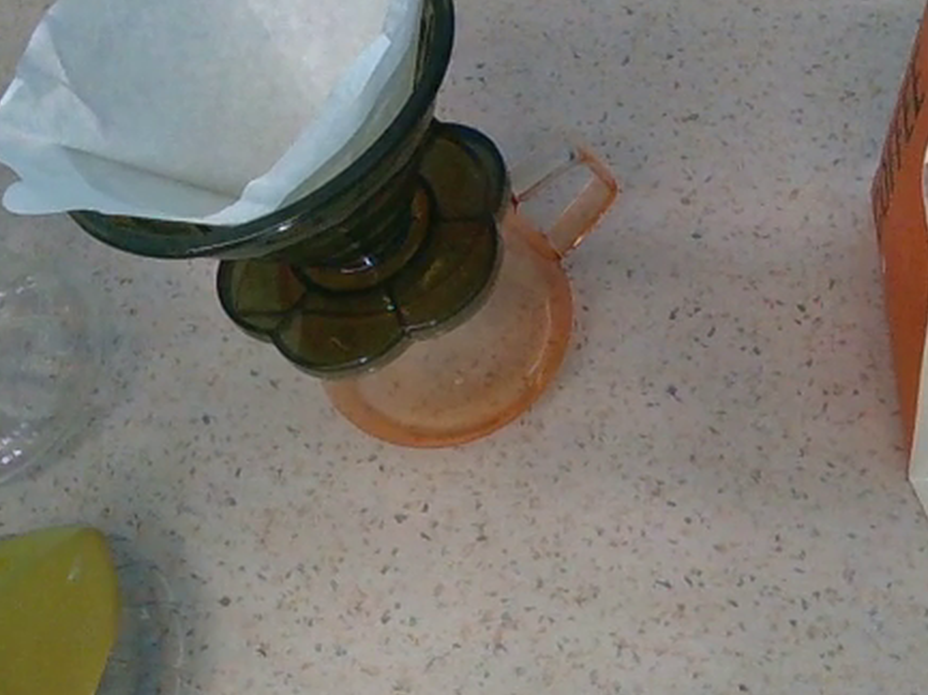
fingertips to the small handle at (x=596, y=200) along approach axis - 221 millimetres
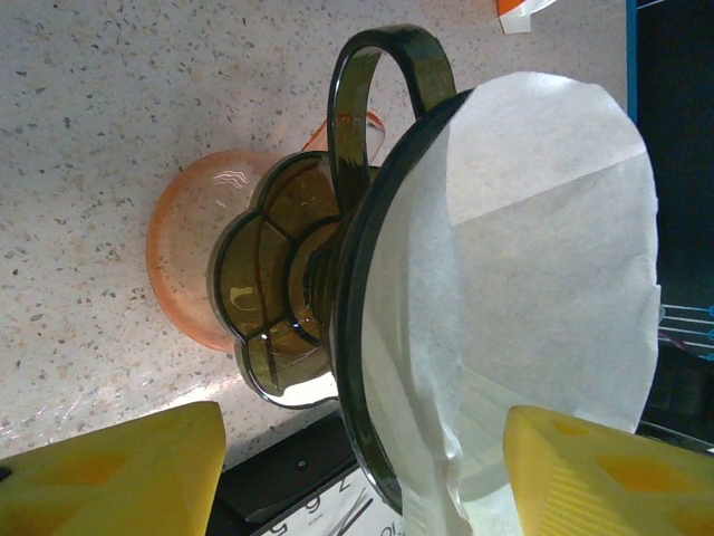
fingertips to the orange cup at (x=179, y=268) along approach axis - 121 millimetres
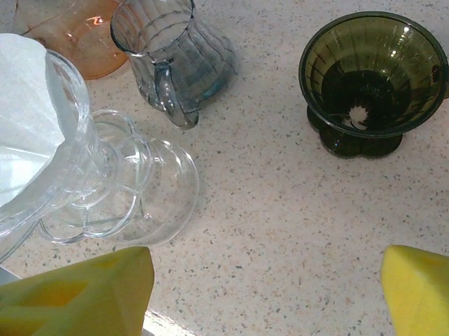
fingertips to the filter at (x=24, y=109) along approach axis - 112 millimetres
